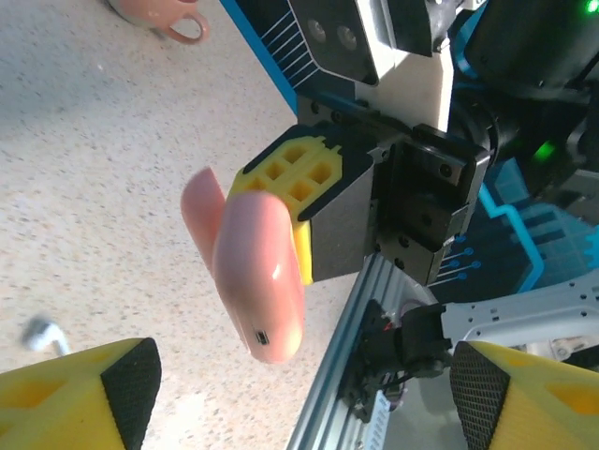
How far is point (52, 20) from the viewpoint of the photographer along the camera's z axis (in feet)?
1.235

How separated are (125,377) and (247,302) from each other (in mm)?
33

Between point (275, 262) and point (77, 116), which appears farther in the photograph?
point (77, 116)

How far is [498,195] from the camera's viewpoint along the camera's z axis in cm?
68.4

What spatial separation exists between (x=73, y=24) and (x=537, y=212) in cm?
77.2

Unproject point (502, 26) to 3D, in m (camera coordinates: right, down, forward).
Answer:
(0.095, -0.092, 0.169)

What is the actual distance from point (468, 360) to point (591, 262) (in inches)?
31.22

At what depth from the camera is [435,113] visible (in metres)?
0.155

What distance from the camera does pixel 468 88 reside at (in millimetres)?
207

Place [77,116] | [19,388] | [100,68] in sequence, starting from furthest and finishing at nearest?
[100,68]
[77,116]
[19,388]

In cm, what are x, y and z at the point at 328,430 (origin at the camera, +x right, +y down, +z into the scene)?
(3.6, 26.1, 45.8)

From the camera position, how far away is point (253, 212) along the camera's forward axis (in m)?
0.102

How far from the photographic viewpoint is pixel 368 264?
68.7 centimetres

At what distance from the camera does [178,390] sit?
0.337m

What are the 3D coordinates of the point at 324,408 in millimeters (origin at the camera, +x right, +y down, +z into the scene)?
(32, 237, 468)

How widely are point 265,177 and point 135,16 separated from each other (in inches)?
16.11

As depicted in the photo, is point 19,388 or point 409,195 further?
point 409,195

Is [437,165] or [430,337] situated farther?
[430,337]

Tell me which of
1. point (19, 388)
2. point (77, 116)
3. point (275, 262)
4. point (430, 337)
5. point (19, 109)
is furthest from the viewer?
point (430, 337)

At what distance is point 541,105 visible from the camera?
0.214 meters

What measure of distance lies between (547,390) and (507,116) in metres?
0.179

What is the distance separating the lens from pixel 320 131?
166 mm

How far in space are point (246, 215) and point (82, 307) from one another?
27.1 centimetres
